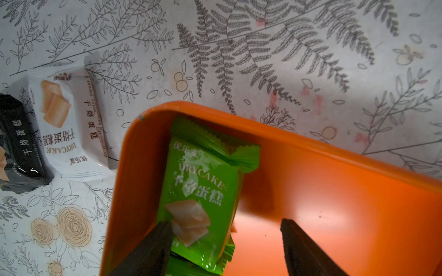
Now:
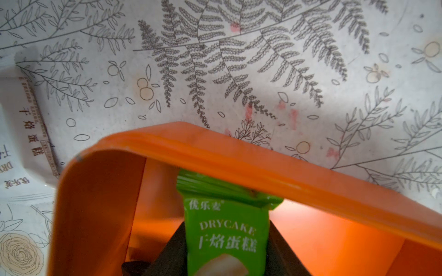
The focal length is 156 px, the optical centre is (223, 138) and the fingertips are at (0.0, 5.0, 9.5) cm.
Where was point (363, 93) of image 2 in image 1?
[394, 76]
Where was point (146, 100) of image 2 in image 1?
[181, 91]
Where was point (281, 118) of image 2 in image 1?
[305, 104]
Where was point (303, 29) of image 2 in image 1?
[326, 18]
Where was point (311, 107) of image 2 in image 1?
[336, 92]
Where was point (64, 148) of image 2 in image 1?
[113, 135]
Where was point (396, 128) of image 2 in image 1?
[434, 112]
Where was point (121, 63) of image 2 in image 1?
[161, 61]
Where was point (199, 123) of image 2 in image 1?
[227, 110]
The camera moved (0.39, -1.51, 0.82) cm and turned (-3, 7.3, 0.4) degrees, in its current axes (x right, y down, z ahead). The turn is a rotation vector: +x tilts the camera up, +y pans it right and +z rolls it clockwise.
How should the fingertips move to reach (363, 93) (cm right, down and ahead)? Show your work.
Same point in image 1: (394, 76)
Lens distortion: small
Without the rotation = (394, 76) rotated by (3, -7.3, -0.4) degrees = (358, 73)
Parallax in y = 73 - 93 = -20 px
Pixels from centre = 73 - 138 = -65 px
Depth = (focal length · move down - pixels from centre · move ahead) / parallax = (156 · (-1.51) - (-65) · 0.82) / (-20) = (-235.56 - (-53.3)) / (-20) = -182.26 / (-20) = 9.1 cm
Right of the camera ≈ 8.3 cm
Down from the camera ≈ -2.5 cm
From the fingertips = (right, down, depth) - fingertips = (8.3, -2.5, 9.1) - (0.0, 5.0, 9.5) = (8.3, -7.5, -0.4) cm
Between the fingers? no
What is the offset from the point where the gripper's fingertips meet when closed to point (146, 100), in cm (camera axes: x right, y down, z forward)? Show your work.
Same point in image 1: (181, 91)
Lens distortion: small
Without the rotation = (181, 91) rotated by (3, -7.3, -0.4) degrees = (157, 80)
Parallax in y = 80 - 100 = -20 px
Pixels from centre = 80 - 138 = -58 px
Depth = (focal length · move down - pixels from centre · move ahead) / parallax = (156 · (-1.51) - (-58) · 0.82) / (-20) = (-235.56 - (-47.56)) / (-20) = -188 / (-20) = 9.4 cm
Right of the camera = (x - centre x) · depth / focal length = (146 - 223) · 9.4 / 156 = -4.6 cm
Down from the camera = (y - centre y) · depth / focal length = (100 - 138) · 9.4 / 156 = -2.3 cm
From the fingertips = (right, down, depth) - fingertips = (-4.6, -2.3, 9.4) - (0.0, 5.0, 9.5) = (-4.6, -7.3, -0.1) cm
Between the fingers? no
